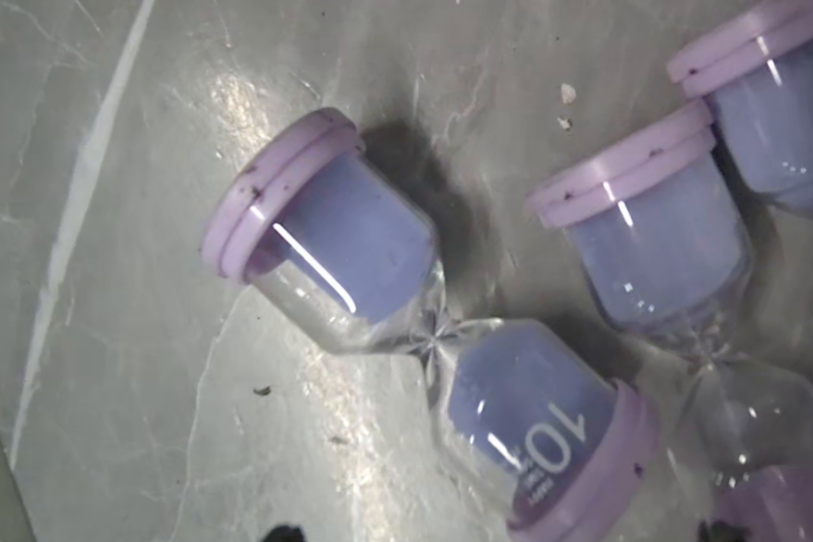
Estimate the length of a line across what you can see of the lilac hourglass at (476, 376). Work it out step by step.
Physical span ~ 10.0 cm
Edges: (247, 163), (623, 512)
Span in the image = sqrt((623 - 247)**2 + (512 - 163)**2) = 513 px
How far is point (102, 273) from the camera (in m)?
0.171
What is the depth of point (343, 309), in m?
0.138
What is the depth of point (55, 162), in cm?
17.0
